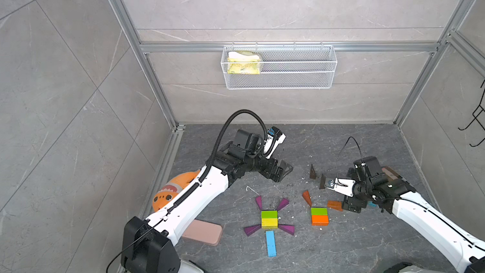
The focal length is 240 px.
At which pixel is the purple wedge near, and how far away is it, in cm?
(249, 230), 86.0 cm
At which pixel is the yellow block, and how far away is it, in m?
(266, 223), 0.864 m
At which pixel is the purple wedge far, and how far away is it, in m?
(284, 202), 0.932 m
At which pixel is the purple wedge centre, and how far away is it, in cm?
(290, 229), 85.9 cm
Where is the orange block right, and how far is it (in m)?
(321, 220), 0.877 m
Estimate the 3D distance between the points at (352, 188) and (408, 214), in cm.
22.3
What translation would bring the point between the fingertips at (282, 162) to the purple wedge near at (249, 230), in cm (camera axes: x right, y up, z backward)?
-11.9, -25.2, -6.8
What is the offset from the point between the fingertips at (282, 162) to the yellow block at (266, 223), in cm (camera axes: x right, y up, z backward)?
-5.7, -23.0, -7.3
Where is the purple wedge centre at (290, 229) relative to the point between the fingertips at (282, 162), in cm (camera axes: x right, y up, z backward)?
3.1, -25.0, -6.8
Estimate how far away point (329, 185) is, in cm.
74.4
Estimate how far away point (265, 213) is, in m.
0.89
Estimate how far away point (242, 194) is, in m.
0.97
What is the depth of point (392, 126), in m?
1.26
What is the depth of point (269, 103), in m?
1.18
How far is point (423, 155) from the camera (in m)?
1.10
